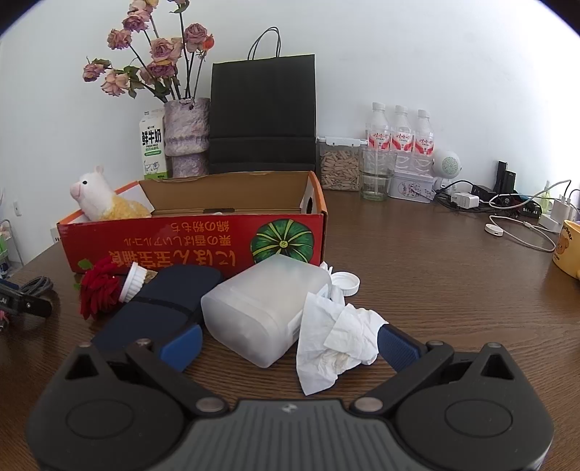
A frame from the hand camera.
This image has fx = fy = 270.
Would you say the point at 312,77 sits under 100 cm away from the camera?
Yes

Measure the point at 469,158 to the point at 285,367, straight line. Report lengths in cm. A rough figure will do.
78 cm

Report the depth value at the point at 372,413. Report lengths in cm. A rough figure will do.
5 cm

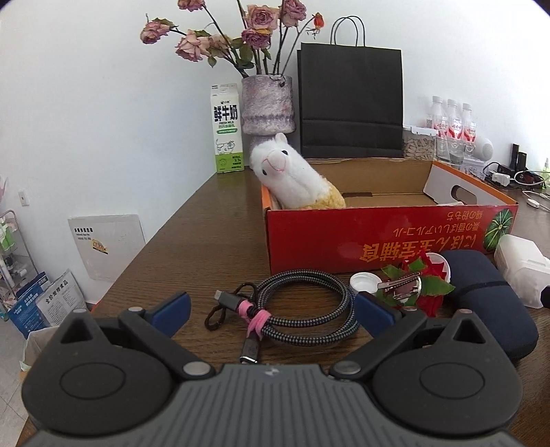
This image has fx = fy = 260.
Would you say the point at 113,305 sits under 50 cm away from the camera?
Yes

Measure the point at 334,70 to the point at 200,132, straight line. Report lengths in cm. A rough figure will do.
42 cm

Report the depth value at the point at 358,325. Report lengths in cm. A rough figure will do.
17 cm

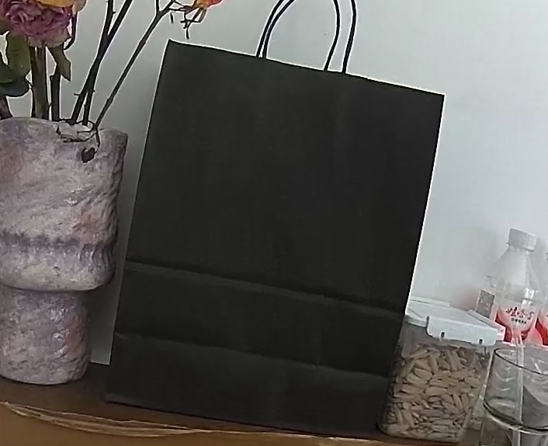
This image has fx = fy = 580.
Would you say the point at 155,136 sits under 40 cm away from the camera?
No

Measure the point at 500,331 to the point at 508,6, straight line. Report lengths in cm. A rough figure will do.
38 cm

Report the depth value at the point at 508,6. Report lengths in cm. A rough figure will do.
63 cm

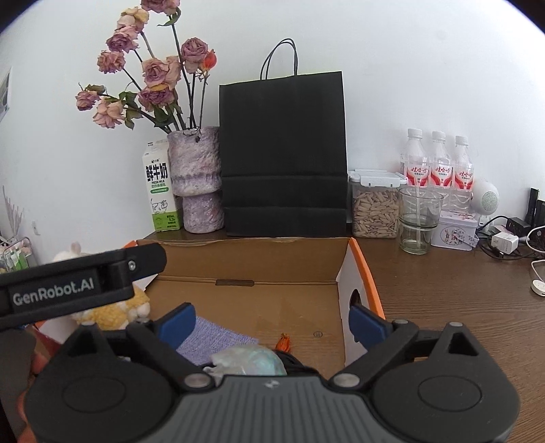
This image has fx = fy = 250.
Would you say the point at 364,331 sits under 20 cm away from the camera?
Yes

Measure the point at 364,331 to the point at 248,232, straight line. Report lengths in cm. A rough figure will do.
45 cm

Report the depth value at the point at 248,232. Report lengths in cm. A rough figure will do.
54 cm

